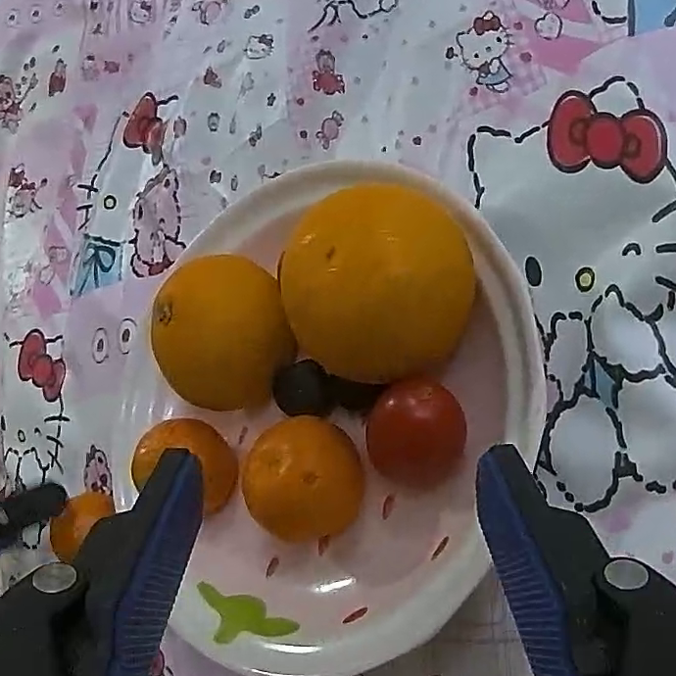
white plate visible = yes
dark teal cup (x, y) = no dark teal cup visible
